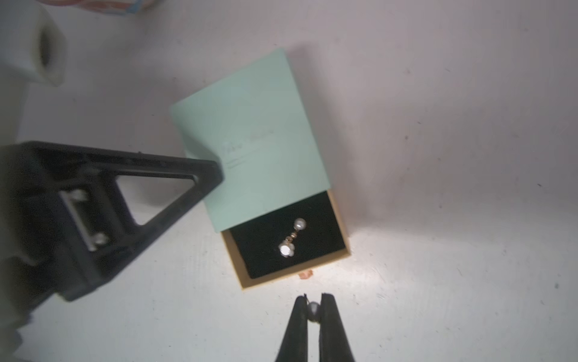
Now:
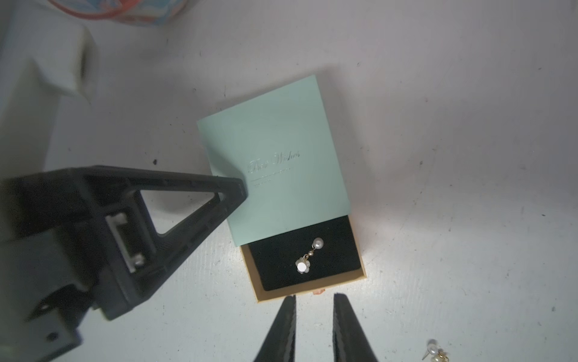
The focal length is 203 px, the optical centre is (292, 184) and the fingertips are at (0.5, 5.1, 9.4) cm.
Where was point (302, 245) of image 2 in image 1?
[285, 227]
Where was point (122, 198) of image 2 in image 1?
[79, 174]
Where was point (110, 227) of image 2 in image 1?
[66, 203]
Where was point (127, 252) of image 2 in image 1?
[86, 229]
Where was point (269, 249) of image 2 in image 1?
[252, 234]
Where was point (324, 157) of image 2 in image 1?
[302, 134]
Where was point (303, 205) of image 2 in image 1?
[280, 184]
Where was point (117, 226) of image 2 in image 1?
[75, 203]
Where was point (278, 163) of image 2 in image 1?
[253, 143]
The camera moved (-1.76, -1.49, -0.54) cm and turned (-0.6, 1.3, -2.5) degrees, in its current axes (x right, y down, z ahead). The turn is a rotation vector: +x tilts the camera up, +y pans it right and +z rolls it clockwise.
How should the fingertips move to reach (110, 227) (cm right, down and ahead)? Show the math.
Same point in image 1: (66, 203)
Lens distortion: small
Without the rotation = (66, 203) rotated by (0.6, -1.3, 2.5) degrees = (55, 191)
Disparity in x = 55 - 110 = -55 px
Pixels from centre = 55 - 292 = -237 px
Depth = (focal length * move right - pixels from centre * move ahead) / disparity = (203 * (-1.76) - (-237) * (-0.54)) / (-55) = (-357.28 - 127.98) / (-55) = -485.26 / (-55) = 8.8 cm
Right of the camera = (x - centre x) * depth / focal length = (110 - 292) * 8.8 / 203 = -7.9 cm
Down from the camera = (y - centre y) * depth / focal length = (227 - 184) * 8.8 / 203 = 1.9 cm
From the fingertips = (right, down, depth) - fingertips = (-7.9, 1.9, 8.8) - (0.5, 5.1, 9.4) = (-8.4, -3.2, -0.6) cm
Between the fingers? no
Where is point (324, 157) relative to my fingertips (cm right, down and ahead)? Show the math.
Same point in image 1: (302, 134)
Lens distortion: small
Without the rotation = (302, 134) rotated by (0.6, -1.3, 2.5) degrees = (300, 132)
Disparity in y = 132 - 157 = -25 px
Pixels from centre = 132 - 184 = -52 px
Depth = (focal length * move down - pixels from centre * move ahead) / disparity = (203 * (-1.49) - (-52) * (-0.54)) / (-25) = (-302.47 - 28.08) / (-25) = -330.55 / (-25) = 13.2 cm
Right of the camera ~ 2.1 cm
Down from the camera ~ -1.6 cm
From the fingertips = (right, down, depth) - fingertips = (2.1, -1.6, 13.2) - (0.5, 5.1, 9.4) = (1.6, -6.7, 3.8) cm
Between the fingers? no
